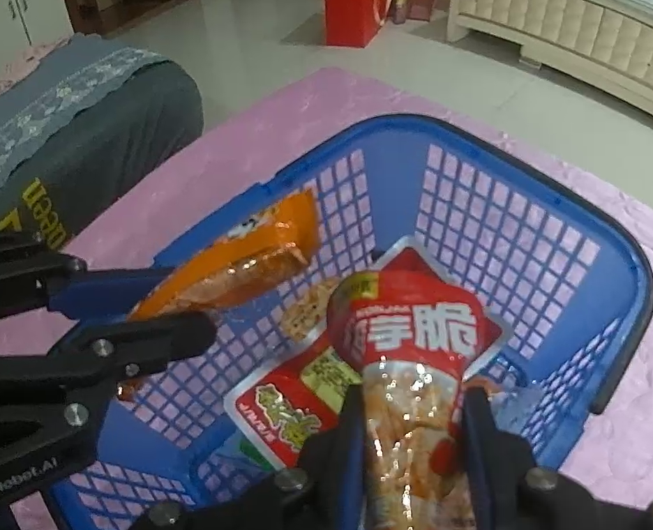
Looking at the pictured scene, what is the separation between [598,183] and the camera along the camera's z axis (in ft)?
1.136

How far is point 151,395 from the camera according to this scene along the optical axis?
214 millimetres

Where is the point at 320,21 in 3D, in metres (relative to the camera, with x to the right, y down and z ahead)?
(-0.076, -1.080, 1.690)

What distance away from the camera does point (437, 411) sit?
10.1 cm

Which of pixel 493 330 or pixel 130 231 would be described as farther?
pixel 130 231

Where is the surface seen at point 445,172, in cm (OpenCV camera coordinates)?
(6.5, -5.2, 22.8)

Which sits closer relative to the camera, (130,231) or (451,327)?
(451,327)

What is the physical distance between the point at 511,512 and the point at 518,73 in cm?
153.0

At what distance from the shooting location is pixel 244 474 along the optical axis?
235mm

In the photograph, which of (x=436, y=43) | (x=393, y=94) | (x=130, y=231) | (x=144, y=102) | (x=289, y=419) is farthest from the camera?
(x=436, y=43)

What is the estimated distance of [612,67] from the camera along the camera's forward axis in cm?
106.6

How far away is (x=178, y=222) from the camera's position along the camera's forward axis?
1.244ft

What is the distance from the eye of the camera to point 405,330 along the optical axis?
0.383ft

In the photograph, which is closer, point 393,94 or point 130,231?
point 130,231

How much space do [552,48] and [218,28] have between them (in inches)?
59.65

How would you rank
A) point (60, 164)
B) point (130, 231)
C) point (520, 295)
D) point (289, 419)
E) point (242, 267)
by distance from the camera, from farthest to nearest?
1. point (60, 164)
2. point (130, 231)
3. point (520, 295)
4. point (289, 419)
5. point (242, 267)

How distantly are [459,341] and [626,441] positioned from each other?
199mm

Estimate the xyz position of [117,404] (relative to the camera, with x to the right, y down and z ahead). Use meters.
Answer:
(-0.113, 0.069, 0.197)

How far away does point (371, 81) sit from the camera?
1.600ft

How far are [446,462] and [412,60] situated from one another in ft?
4.969

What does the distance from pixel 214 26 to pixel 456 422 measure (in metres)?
2.239

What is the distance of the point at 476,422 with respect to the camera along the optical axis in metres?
0.093

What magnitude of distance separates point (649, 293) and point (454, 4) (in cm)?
158.4
